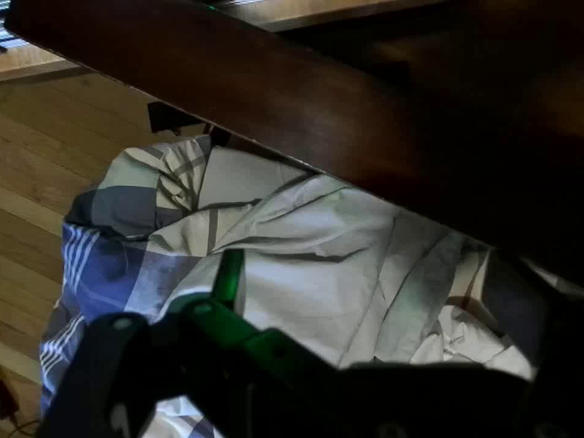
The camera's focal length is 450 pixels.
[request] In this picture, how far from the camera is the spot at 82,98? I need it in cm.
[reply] I'd say 120.7 cm.
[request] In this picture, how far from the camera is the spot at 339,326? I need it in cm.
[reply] I'd say 40.2 cm.
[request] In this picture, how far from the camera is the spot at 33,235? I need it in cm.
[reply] I'd say 126.2 cm.
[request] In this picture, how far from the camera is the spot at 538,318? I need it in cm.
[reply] I'd say 13.1 cm.
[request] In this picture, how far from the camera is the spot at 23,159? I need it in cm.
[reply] I'd say 124.2 cm.
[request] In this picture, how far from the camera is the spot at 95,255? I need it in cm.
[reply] I'd say 45.3 cm.
